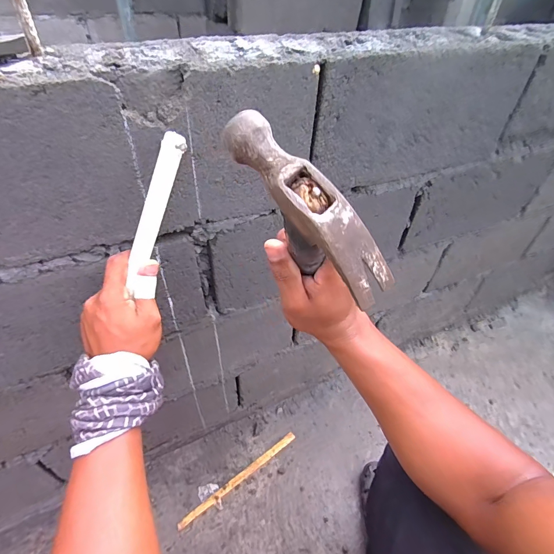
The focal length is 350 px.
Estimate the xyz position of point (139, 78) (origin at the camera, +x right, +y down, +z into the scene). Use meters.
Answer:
(-0.139, -0.201, 0.350)

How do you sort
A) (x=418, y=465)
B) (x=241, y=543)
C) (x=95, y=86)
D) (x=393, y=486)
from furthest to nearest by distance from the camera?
(x=241, y=543) > (x=393, y=486) > (x=418, y=465) > (x=95, y=86)

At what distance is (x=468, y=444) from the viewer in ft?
1.131

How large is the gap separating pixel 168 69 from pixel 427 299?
902mm

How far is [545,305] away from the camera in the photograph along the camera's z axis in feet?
4.577

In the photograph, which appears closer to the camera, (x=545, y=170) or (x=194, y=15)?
(x=545, y=170)

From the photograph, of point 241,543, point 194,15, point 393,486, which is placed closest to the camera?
point 393,486

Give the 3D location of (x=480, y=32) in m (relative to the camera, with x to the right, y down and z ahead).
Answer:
(0.309, -0.372, 0.526)

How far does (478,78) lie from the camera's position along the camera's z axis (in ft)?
1.680

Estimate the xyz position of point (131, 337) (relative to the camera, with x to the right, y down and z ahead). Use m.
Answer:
(-0.154, 0.065, 0.368)

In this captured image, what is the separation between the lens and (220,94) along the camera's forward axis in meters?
0.373

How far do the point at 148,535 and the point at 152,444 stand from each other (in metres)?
0.548

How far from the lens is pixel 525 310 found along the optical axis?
1.347 metres

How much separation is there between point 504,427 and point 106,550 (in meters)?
1.117

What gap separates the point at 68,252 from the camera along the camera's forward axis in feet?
1.368

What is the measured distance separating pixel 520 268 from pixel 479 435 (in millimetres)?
1080

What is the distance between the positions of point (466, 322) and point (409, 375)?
1035 mm

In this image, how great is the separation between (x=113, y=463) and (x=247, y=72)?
0.418 meters

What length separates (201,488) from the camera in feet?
2.766

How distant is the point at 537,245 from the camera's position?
1.150 meters

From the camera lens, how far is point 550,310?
1.376m

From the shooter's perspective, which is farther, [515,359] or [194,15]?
[194,15]

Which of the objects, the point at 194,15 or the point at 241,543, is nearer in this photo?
the point at 241,543
